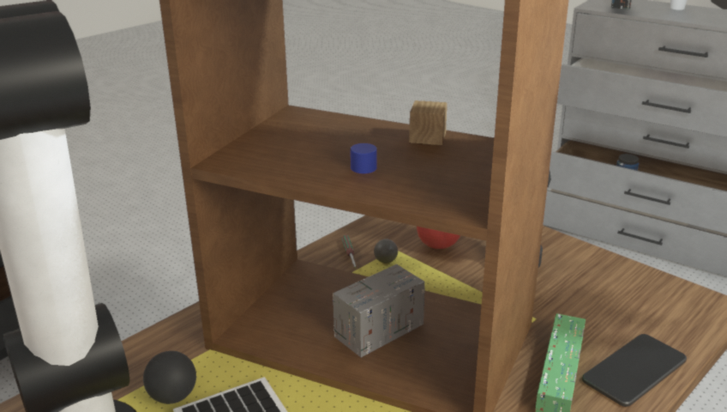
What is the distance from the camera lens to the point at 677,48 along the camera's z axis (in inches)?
99.83

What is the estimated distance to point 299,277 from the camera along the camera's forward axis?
1283 millimetres

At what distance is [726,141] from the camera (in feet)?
8.412

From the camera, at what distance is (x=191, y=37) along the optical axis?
0.946m

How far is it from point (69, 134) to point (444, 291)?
306.0cm

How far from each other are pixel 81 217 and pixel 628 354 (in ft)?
8.101

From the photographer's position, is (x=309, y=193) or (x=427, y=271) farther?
(x=427, y=271)

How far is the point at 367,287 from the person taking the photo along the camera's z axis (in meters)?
1.113

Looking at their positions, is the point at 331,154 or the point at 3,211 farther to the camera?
the point at 331,154

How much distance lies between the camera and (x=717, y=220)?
2.548 metres

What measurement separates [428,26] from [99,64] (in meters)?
2.315

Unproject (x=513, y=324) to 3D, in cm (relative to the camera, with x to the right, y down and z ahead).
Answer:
(20.2, 16.0, 103.2)

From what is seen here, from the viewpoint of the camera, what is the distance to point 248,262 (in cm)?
117.9

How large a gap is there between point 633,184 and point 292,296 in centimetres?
179.4

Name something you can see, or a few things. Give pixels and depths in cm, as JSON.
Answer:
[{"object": "ball", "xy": [170, 377], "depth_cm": 99.7}]

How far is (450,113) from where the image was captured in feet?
13.219

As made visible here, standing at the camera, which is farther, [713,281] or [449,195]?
[713,281]

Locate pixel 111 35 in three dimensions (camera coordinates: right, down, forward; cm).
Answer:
(-180.2, -121.4, 545.4)
